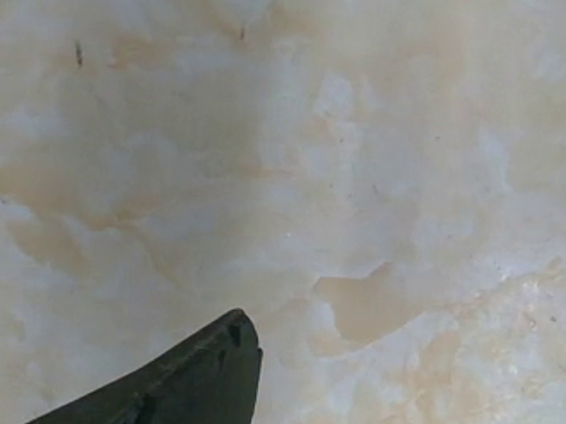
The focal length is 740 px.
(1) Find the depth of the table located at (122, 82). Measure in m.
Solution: 0.28m
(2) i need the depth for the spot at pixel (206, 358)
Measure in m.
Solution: 0.12m
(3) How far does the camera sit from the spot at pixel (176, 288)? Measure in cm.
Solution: 28cm
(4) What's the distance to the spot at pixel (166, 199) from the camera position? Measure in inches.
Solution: 11in
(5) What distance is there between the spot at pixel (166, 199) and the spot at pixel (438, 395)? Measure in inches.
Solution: 5in
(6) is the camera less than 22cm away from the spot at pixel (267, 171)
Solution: nope
